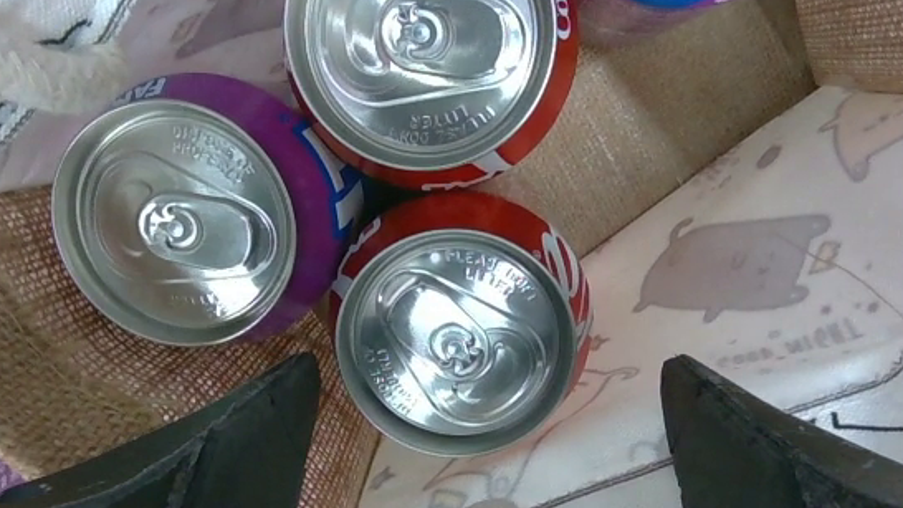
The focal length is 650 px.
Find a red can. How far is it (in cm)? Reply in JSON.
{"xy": [462, 301], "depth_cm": 14.1}
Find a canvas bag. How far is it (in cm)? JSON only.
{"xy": [17, 305], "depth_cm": 12.4}
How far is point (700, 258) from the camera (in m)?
0.199
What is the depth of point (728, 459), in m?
0.108
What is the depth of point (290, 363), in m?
0.136
